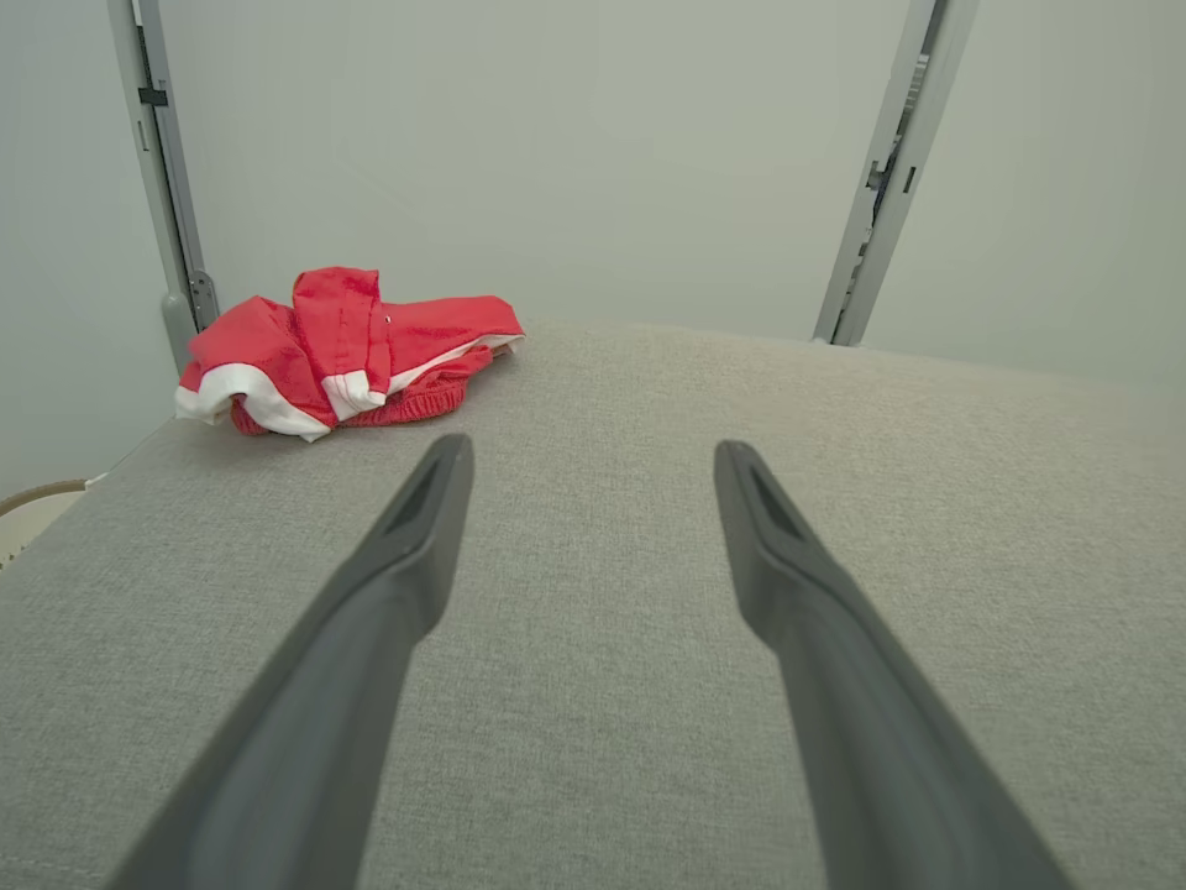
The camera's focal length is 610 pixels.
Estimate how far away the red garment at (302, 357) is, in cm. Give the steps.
Actual span: about 20.9 cm
Opposite edges: (180, 381), (514, 316)
Span in pixels = sqrt((514 - 180)^2 + (381 - 316)^2) = 340 px
Distance from the camera = focal length * actual span / span in pixels = 610 * 20.9 / 340 = 37.5 cm
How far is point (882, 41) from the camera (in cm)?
75.8
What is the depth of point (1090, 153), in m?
0.787
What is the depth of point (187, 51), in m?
0.802
